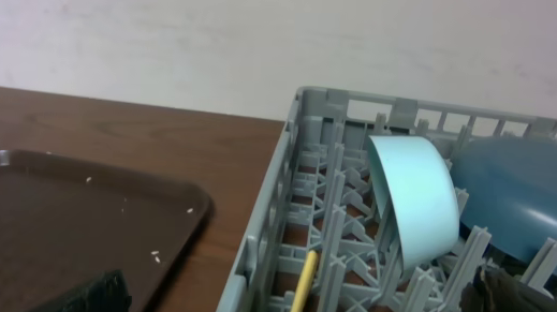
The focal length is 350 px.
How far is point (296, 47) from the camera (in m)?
0.56
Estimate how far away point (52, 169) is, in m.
0.42
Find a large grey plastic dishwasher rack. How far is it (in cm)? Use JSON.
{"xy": [318, 171], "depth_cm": 45.7}
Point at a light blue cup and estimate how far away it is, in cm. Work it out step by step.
Location: (410, 175)
Edge pixels: (397, 136), (433, 257)
Size in pixels = sqrt((433 - 397)^2 + (257 - 136)^2) = 126 px
True size: about 9.8 cm
Depth = focal length * true size / size in pixels = 350 * 9.8 / 126 = 27.2 cm
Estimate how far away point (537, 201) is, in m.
0.28
